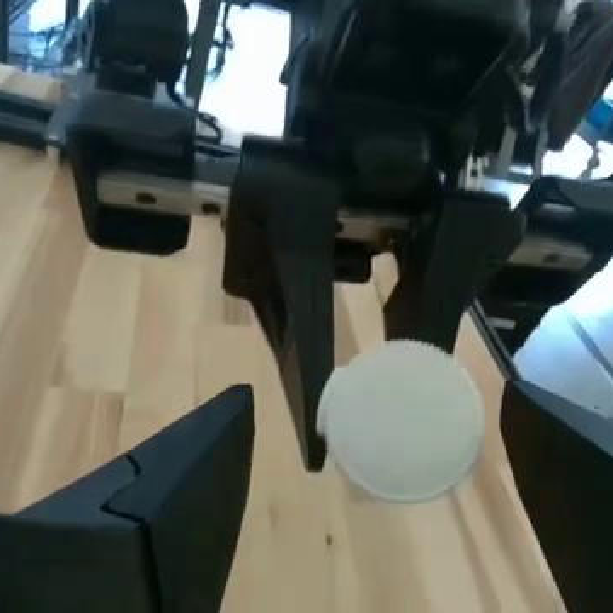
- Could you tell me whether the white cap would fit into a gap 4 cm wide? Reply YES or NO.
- YES
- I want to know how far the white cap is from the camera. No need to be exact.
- Approximately 9 cm
